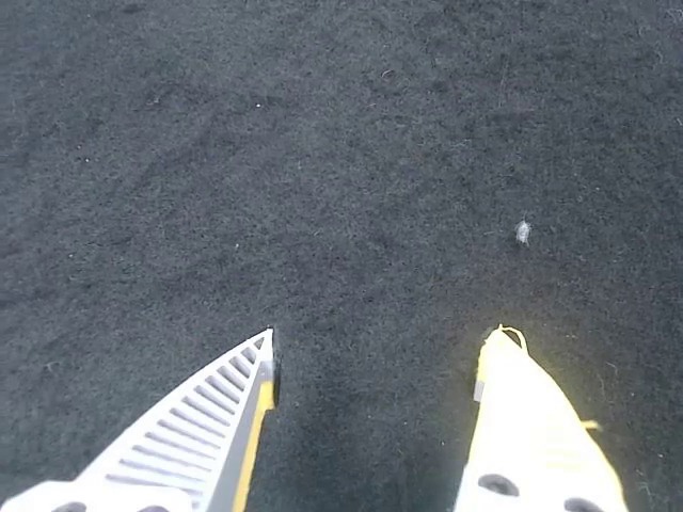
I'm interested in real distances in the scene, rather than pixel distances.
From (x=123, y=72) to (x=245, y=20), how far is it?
0.061 meters

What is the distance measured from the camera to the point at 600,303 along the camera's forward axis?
176 millimetres

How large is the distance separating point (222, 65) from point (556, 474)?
20.2cm

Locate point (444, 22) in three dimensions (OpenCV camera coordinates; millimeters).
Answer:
(43, -97, 200)

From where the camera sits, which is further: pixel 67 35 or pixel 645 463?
pixel 67 35

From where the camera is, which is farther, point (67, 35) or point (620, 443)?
point (67, 35)

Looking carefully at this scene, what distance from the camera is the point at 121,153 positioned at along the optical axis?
0.684 feet

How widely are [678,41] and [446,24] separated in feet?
0.327

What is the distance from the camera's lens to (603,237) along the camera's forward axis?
0.184 m

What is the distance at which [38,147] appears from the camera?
0.206 metres

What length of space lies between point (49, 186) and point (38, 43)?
0.236 ft

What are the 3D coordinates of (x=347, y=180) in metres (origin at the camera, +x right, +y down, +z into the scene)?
(0.003, -0.031, 0.196)

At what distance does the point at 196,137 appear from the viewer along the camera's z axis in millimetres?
210

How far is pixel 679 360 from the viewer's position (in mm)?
168

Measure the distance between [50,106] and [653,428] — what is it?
0.273 metres

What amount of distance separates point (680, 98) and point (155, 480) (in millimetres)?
237

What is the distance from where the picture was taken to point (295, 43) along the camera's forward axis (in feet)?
0.696

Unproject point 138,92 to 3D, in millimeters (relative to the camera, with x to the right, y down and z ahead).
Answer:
(-91, -74, 218)

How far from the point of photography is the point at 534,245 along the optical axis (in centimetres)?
18.4

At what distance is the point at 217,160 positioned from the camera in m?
0.207
